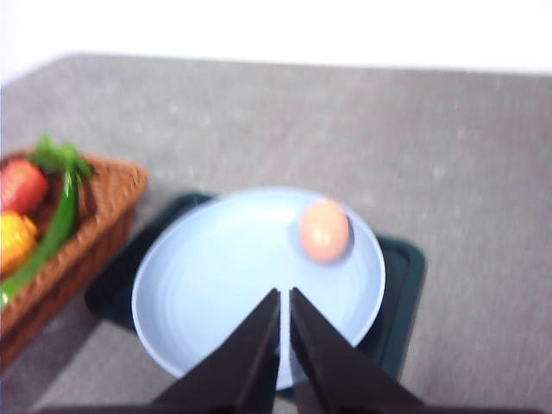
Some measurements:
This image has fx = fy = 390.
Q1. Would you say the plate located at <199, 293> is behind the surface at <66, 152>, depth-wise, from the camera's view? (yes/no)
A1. No.

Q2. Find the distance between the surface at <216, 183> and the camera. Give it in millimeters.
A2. 460 millimeters.

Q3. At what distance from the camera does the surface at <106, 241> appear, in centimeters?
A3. 35.5 centimeters.

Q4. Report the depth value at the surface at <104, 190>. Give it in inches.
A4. 16.1 inches.

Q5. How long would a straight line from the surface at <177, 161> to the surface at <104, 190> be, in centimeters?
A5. 11.4 centimeters.

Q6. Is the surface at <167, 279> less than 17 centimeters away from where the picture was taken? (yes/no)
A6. No.

